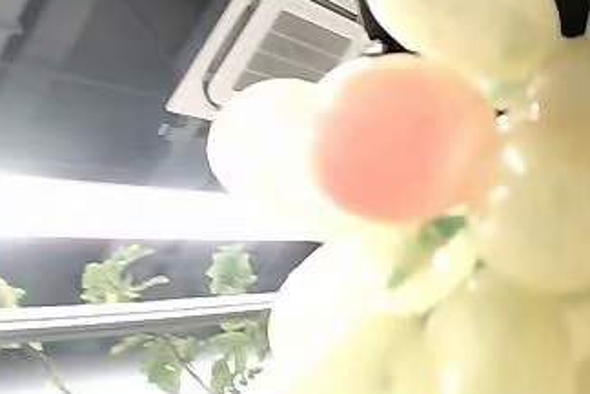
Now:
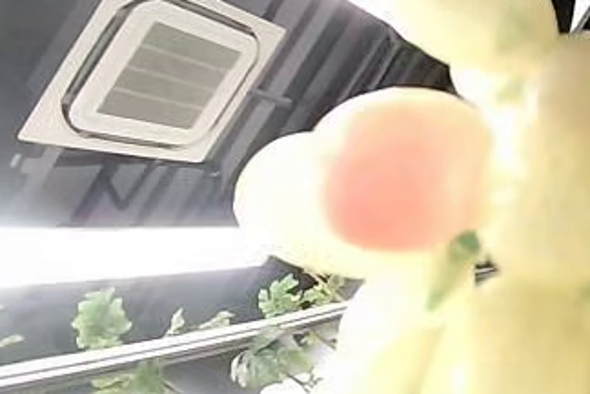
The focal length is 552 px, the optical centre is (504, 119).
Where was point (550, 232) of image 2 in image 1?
moved
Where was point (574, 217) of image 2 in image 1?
moved
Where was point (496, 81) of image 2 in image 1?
moved
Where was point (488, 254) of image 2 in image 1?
moved
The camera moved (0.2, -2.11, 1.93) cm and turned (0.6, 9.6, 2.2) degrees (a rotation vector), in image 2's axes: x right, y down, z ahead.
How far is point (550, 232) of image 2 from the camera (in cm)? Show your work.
In image 1: it moved, so can't triangulate
Depth by eye ≈ 7.8 cm
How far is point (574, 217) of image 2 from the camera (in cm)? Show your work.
In image 1: it moved, so can't triangulate
Depth by eye ≈ 7.8 cm
